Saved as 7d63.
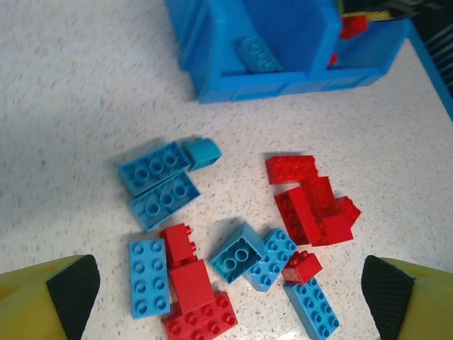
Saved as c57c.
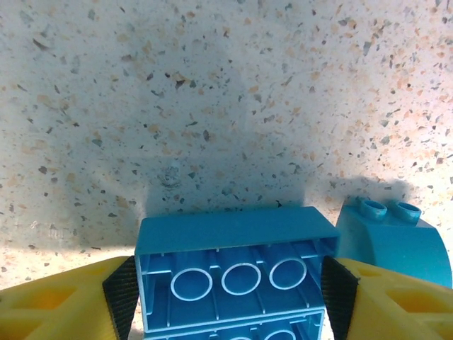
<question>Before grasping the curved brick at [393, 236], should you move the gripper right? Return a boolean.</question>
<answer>True</answer>
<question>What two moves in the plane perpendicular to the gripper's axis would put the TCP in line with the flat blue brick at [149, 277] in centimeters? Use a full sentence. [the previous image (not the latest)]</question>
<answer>The in-plane displacement between the gripper axis and the flat blue brick at [149, 277] amounts to 7.1 cm to the left and 12.1 cm down.</answer>
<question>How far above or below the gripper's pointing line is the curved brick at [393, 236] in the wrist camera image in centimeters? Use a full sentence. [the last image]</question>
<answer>Seen from the wrist camera, the curved brick at [393, 236] sits off the gripper axis vertically, at 0.7 cm up.</answer>
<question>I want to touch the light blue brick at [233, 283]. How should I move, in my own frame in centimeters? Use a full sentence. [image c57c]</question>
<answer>Measured from the fingertips in the gripper frame, the light blue brick at [233, 283] lies 0.1 cm to the right, 0.0 cm down and 0.5 cm back.</answer>
